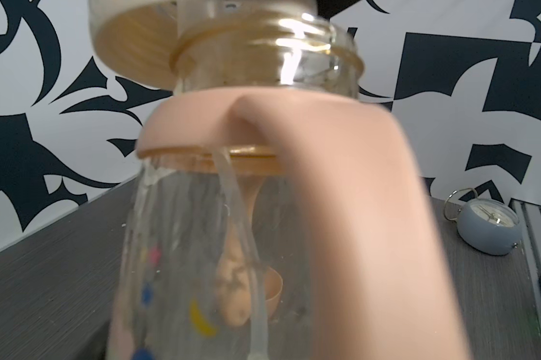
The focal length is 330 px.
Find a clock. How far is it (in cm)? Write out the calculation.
Position in the image: (487, 222)
Opposite edges: (467, 243), (496, 200)
Size in the image = √((496 - 467)² + (243 - 200)²) = 52 px
Actual size ≈ 8.7 cm
Depth = focal length × actual size / size in the image = 330 × 8.7 / 52 = 55.2 cm
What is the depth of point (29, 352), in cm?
36.7
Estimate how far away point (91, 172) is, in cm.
65.3
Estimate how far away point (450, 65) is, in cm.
64.7
